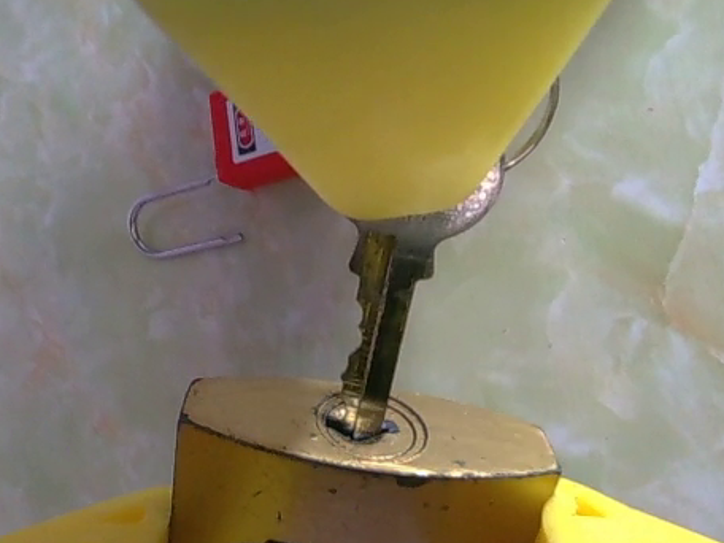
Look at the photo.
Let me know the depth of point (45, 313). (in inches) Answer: about 11.9 inches
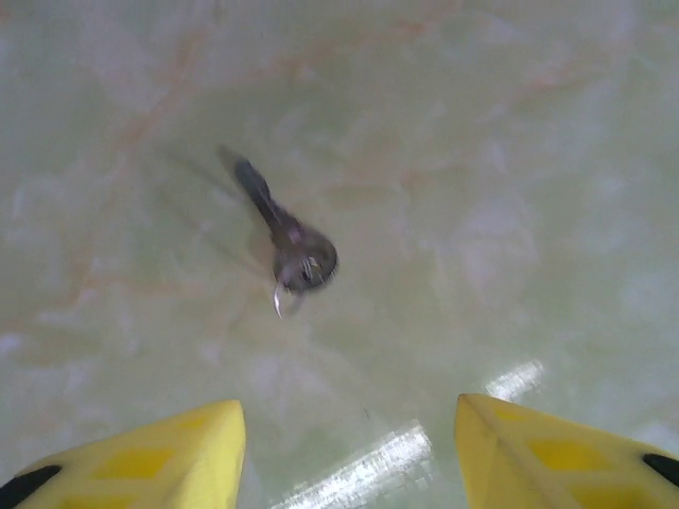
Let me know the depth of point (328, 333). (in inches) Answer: about 5.2 inches
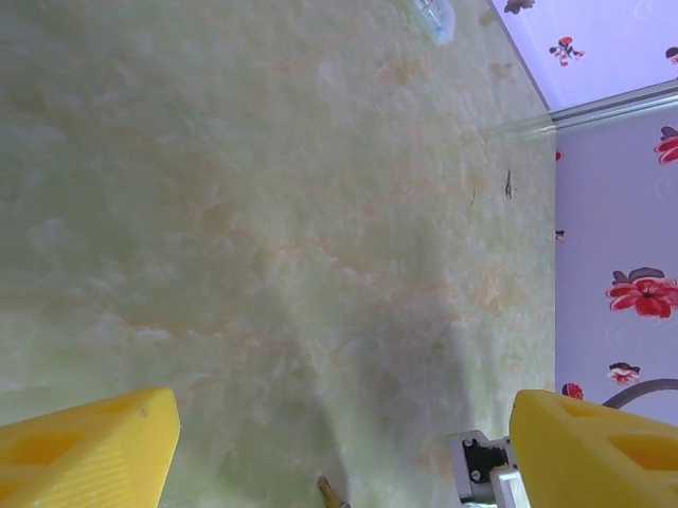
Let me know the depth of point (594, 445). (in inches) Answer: about 2.6 inches
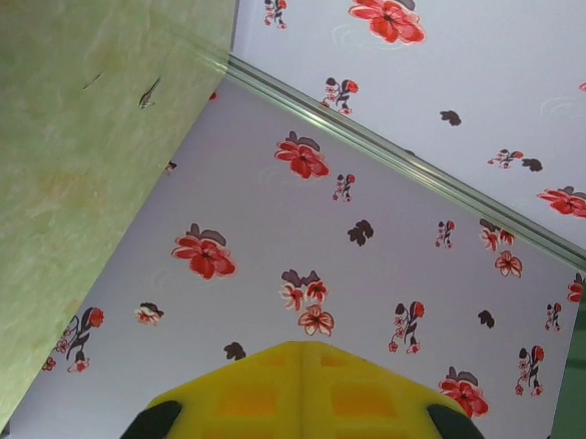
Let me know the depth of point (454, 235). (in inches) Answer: about 33.6 inches
